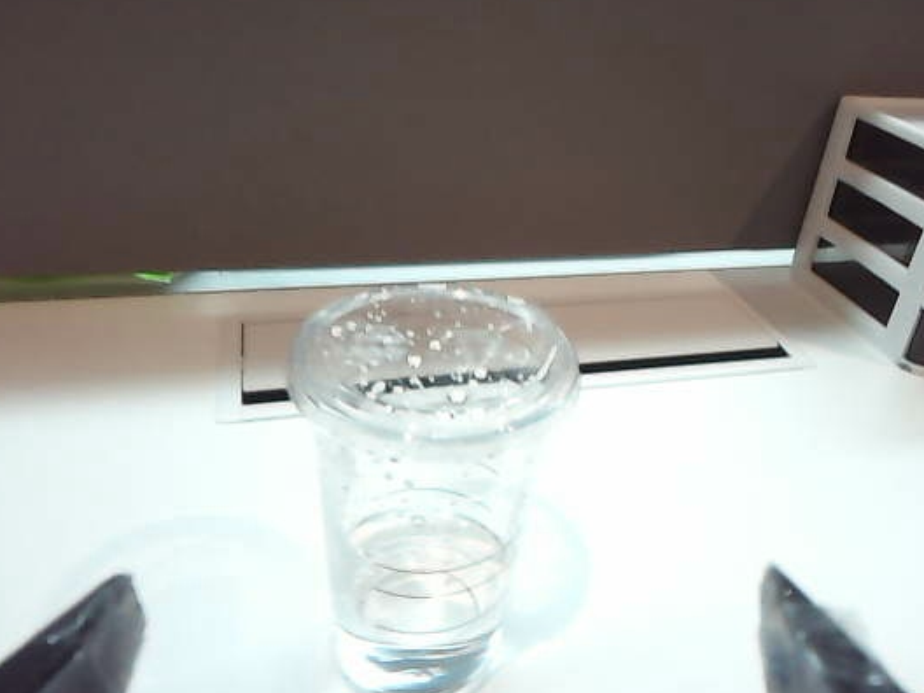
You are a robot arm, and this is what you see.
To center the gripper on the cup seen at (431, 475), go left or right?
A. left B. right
A
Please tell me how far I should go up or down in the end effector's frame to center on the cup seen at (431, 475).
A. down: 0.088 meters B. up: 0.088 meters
A
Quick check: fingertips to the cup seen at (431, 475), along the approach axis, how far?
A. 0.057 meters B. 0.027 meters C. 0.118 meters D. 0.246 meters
C
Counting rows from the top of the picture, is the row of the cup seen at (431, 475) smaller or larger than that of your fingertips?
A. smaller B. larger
A
